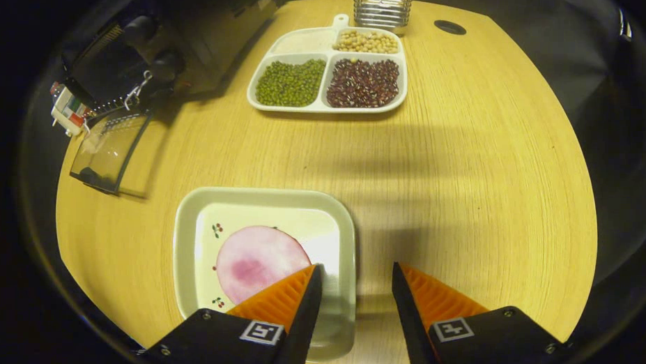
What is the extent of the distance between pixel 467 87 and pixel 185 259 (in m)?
0.346

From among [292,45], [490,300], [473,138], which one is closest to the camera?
[490,300]

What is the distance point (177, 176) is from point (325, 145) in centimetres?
16.0

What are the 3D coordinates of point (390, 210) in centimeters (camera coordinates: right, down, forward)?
(5.0, 2.4, 16.0)

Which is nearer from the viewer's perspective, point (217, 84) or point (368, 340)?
point (368, 340)

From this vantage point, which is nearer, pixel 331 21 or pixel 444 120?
pixel 444 120

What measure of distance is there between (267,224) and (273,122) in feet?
0.347

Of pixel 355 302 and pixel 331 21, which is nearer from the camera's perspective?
pixel 355 302

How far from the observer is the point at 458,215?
0.150 metres

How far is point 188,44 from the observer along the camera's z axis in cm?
14.1

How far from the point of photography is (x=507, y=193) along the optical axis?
0.148m

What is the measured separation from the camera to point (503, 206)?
145mm

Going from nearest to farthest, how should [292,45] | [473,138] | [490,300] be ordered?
1. [490,300]
2. [473,138]
3. [292,45]

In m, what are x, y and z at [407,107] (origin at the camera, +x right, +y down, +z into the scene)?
(0.078, -0.079, 0.190)

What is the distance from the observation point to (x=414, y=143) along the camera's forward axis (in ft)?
0.578

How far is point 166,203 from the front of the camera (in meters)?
0.192

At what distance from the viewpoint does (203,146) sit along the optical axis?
0.208 meters

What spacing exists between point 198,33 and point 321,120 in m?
0.167

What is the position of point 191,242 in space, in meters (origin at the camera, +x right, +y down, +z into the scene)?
(-0.119, 0.061, 0.171)

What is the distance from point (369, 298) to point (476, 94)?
0.250 m

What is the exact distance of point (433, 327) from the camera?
0.200 feet

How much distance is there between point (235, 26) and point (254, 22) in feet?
0.183

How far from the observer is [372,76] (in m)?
0.191
